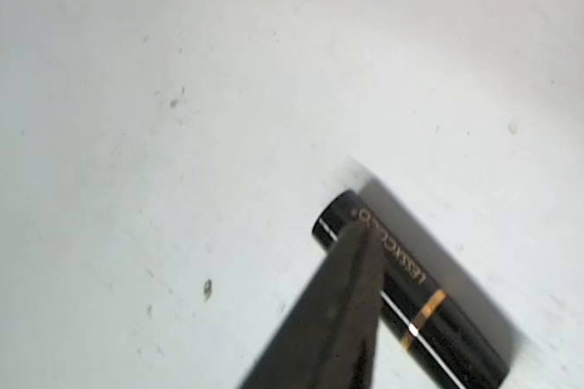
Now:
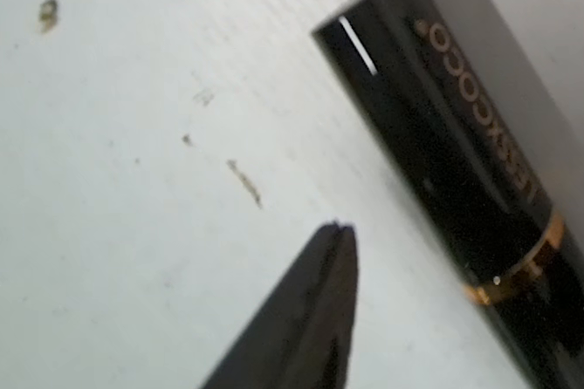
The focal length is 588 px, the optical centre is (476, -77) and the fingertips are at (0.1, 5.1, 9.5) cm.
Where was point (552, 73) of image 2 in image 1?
[432, 225]
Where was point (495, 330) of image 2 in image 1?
[413, 354]
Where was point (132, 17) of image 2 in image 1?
[244, 275]
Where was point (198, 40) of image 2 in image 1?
[274, 275]
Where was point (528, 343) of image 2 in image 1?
[432, 358]
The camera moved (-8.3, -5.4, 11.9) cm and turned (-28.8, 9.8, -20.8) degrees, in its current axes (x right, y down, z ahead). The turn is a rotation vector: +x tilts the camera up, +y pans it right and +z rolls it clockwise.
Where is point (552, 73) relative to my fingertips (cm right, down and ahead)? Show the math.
In image 1: (432, 225)
Lens distortion: small
With the camera's turn undone = (432, 225) rotated by (28.8, -9.8, 20.8) degrees = (292, -133)
Disparity in x = 292 - 552 = -260 px
Pixels from centre = 292 - 476 = -184 px
Depth = (focal length * move right - pixels from centre * move ahead) / disparity = (588 * (-8.3) - (-184) * 11.9) / (-260) = (-4880.4 - (-2189.6)) / (-260) = -2690.8 / (-260) = 10.3 cm
Right of the camera = (x - centre x) * depth / focal length = (552 - 476) * 10.3 / 588 = 1.3 cm
Down from the camera = (y - centre y) * depth / focal length = (73 - (-77)) * 10.3 / 588 = 2.6 cm
From the fingertips = (right, down, depth) - fingertips = (1.3, 2.6, 10.3) - (0.1, 5.1, 9.5) = (1.2, -2.5, 0.8) cm
Between the fingers? no
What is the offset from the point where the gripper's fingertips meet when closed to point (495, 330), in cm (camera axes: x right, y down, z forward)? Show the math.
In image 1: (413, 354)
Lens distortion: small
With the camera's turn undone = (413, 354) rotated by (28.8, -9.8, 20.8) degrees = (248, -43)
Disparity in y = -43 - 330 = -373 px
Pixels from centre = -43 - (-77) = 34 px
Depth = (focal length * move down - pixels from centre * move ahead) / disparity = (588 * (-5.4) - 34 * 11.9) / (-373) = (-3175.2 - 404.6) / (-373) = -3579.8 / (-373) = 9.6 cm
Right of the camera ≈ 0.3 cm
Down from the camera ≈ 6.2 cm
From the fingertips = (right, down, depth) - fingertips = (0.3, 6.2, 9.6) - (0.1, 5.1, 9.5) = (0.2, 1.1, 0.1) cm
Between the fingers? maybe
